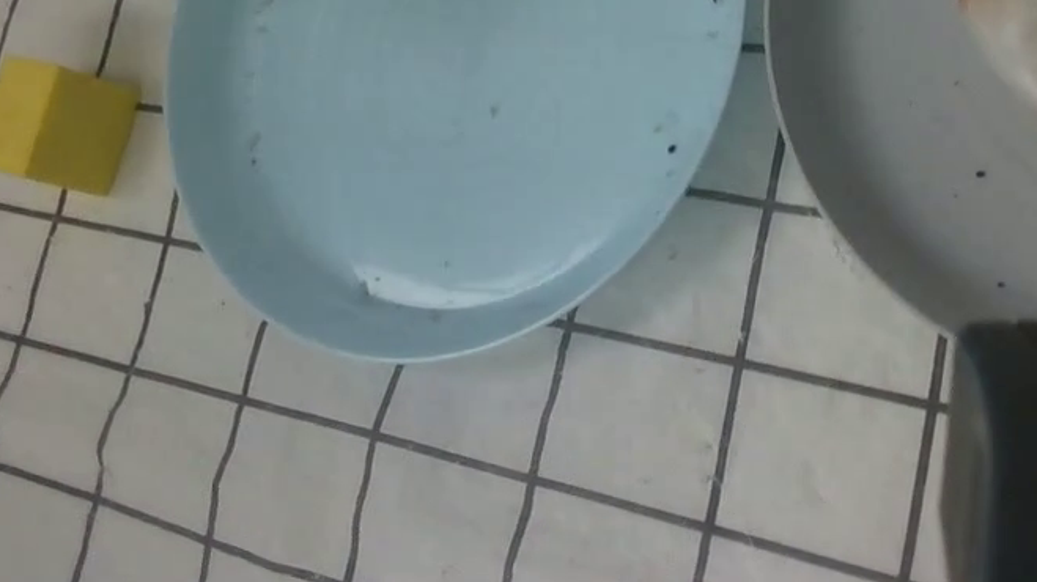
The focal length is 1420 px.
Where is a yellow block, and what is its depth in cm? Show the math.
Pixel: (43, 128)
Opposite edges: (31, 178), (60, 67)
Size in the image = sqrt((60 - 31)^2 + (178 - 67)^2) = 115 px
Actual size ≈ 3.5 cm
Depth = focal length * actual size / size in the image = 1420 * 3.5 / 115 = 43.2 cm
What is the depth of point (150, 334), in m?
0.438
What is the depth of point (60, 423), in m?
0.444
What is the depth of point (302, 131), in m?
0.430
